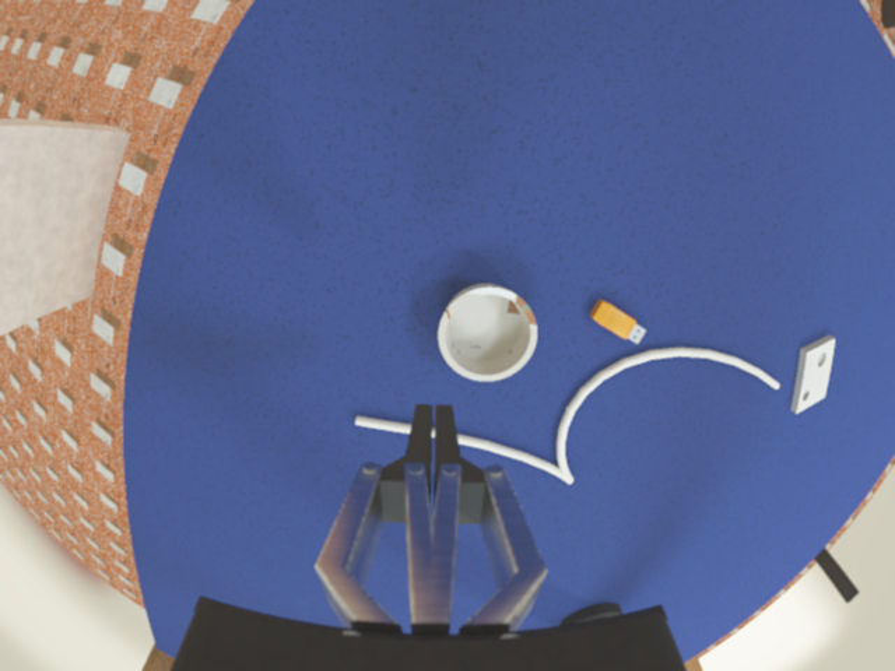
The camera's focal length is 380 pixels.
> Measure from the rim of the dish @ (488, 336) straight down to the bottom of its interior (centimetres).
2
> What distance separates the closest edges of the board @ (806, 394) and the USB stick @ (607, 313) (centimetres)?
21
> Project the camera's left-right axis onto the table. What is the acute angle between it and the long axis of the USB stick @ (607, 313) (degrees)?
27
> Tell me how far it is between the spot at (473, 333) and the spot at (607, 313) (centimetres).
9
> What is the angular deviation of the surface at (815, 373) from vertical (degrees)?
89
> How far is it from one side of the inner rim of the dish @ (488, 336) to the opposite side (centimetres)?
5
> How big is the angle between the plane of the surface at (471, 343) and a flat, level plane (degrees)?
0
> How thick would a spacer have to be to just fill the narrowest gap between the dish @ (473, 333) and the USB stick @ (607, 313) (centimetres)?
4
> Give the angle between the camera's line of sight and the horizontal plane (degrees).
70
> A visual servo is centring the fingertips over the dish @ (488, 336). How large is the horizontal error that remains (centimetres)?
3
